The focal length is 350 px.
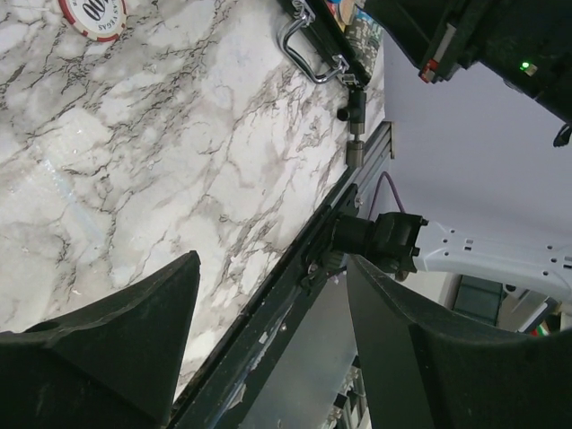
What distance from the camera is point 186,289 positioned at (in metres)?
0.13

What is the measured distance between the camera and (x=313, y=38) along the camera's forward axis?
399mm

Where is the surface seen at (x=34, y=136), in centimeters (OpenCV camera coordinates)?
(-14.1, -4.3, 19.6)

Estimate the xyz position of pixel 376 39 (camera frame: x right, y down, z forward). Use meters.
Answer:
(0.124, -0.238, 0.479)

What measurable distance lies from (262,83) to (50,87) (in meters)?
0.20

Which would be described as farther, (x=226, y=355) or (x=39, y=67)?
(x=226, y=355)

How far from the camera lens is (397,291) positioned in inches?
3.93

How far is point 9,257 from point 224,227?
0.607 ft

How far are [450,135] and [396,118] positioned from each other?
11.4cm

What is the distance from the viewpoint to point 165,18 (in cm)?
25.1

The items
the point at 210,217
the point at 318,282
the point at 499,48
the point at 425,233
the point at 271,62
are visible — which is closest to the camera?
the point at 499,48

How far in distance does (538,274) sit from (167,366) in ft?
1.45

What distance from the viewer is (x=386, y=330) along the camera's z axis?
89 mm

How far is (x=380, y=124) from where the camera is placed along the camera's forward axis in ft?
2.41

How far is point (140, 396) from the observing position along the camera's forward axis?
3.51 inches

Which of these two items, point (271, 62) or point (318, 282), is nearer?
point (271, 62)

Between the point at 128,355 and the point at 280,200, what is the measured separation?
14.14 inches

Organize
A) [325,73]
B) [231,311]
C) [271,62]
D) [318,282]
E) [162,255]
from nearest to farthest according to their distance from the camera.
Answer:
[162,255] → [271,62] → [231,311] → [325,73] → [318,282]

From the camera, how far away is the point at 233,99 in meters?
0.33

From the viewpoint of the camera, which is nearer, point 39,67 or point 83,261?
point 39,67

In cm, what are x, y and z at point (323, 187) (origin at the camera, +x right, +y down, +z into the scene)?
(5.8, -4.2, 53.9)

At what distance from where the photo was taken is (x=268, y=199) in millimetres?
414

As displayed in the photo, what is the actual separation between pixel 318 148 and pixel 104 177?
31.8 centimetres
